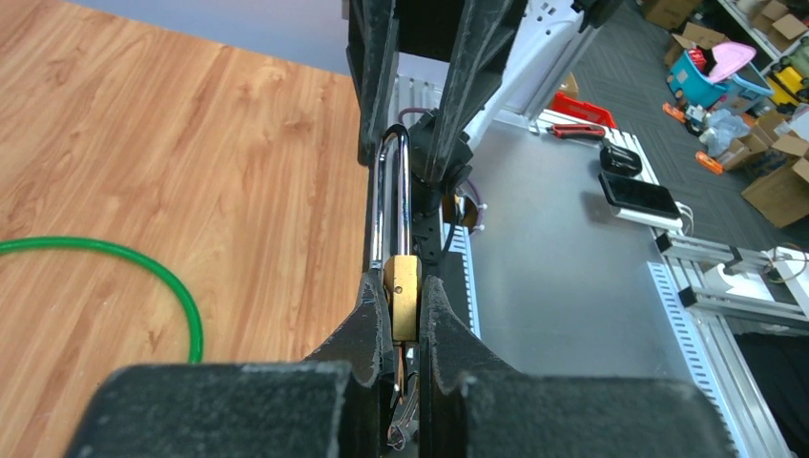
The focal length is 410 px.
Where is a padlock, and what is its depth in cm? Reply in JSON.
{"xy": [403, 266], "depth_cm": 12.6}
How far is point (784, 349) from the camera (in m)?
0.719
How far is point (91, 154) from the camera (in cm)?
49.3
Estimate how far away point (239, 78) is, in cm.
64.8
